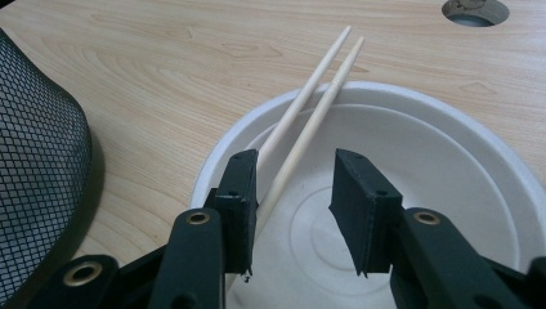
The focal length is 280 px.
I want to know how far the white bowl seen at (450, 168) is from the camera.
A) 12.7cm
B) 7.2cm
A
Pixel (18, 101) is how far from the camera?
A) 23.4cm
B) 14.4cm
B
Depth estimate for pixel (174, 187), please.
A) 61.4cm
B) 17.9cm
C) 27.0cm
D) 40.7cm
B
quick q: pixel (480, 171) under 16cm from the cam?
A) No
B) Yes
B
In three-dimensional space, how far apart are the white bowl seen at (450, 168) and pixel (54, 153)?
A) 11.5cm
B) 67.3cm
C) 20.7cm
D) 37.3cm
C
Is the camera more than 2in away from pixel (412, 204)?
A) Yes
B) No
A
